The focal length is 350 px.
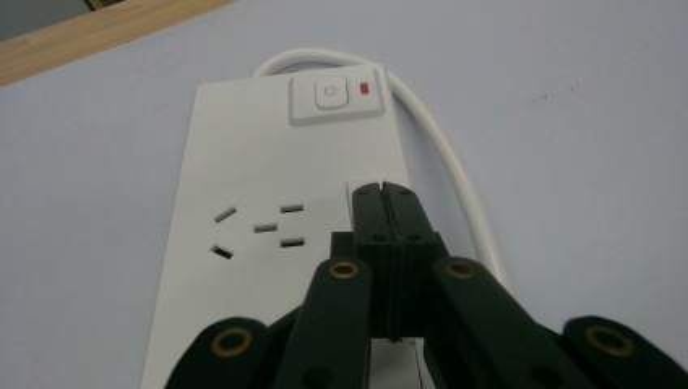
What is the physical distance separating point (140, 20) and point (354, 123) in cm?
22.5

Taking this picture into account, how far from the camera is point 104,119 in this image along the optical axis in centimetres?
18.6

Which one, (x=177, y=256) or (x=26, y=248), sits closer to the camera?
(x=177, y=256)

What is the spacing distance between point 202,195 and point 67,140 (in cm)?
10.9

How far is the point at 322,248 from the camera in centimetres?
11.4

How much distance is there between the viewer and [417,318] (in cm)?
7.8

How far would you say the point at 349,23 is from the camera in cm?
21.3

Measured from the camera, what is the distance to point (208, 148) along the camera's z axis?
139 mm

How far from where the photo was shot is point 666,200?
0.141 meters

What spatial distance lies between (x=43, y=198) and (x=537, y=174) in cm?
22.4

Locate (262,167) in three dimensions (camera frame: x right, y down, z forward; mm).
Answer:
(-31, -10, 132)

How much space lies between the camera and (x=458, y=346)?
0.200 ft

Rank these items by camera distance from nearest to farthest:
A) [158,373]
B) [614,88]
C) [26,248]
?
[158,373] → [26,248] → [614,88]

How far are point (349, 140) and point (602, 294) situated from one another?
0.350ft

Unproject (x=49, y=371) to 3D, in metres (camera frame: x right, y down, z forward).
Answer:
(-0.104, 0.063, 0.124)

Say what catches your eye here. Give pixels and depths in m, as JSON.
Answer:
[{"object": "push switch", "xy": [328, 96], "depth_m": 0.144}, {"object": "strip", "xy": [242, 177], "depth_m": 0.131}, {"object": "red light", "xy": [365, 88], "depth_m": 0.146}]

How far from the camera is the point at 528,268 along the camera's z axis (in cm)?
13.1

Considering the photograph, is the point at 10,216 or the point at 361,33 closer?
the point at 10,216
